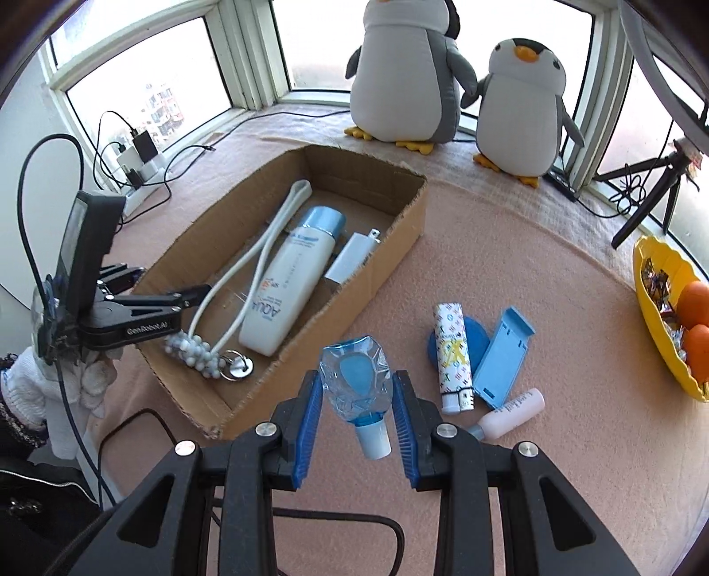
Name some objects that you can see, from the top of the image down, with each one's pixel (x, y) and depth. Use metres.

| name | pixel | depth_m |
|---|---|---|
| cardboard box | [371, 192] | 0.272 |
| white usb charger | [356, 251] | 0.208 |
| white lotion bottle | [290, 279] | 0.212 |
| blue round disc | [478, 340] | 0.194 |
| white beaded strap | [196, 353] | 0.173 |
| white lotion bottle | [517, 411] | 0.159 |

